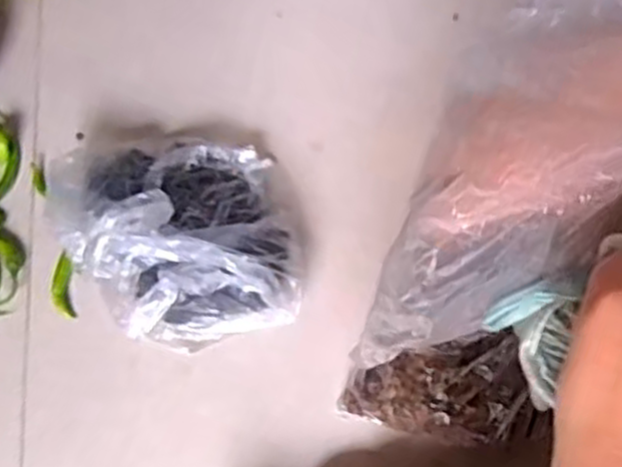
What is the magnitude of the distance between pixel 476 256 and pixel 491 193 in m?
0.04

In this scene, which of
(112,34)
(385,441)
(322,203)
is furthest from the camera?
(112,34)

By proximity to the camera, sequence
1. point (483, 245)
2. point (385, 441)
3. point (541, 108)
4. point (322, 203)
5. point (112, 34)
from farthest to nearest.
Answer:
point (112, 34) > point (322, 203) > point (385, 441) > point (483, 245) > point (541, 108)

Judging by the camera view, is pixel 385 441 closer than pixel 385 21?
Yes

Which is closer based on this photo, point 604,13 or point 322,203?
point 604,13

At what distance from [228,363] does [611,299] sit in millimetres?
480

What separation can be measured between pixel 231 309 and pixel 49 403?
180mm

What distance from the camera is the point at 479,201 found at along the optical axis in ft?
1.00

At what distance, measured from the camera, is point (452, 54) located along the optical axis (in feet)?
2.43

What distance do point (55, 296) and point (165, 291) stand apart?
133mm

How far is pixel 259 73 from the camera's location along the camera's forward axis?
0.76 meters

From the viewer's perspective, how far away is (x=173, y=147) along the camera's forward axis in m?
0.71

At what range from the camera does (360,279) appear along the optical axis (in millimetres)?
674

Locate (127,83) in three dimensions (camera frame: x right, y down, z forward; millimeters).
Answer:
(-172, -141, 801)

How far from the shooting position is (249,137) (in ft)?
2.42

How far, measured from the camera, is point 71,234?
64.5 centimetres

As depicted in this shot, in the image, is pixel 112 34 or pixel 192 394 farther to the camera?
pixel 112 34

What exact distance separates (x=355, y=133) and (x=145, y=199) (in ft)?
0.64

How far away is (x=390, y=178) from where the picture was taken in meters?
0.71

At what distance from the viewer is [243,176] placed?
0.71 m

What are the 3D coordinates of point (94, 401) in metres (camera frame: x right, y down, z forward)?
(-0.183, 0.144, 0.685)

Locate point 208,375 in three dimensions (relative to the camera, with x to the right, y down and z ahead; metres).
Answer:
(-0.086, 0.121, 0.671)

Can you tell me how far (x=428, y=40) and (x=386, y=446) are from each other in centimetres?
37.5
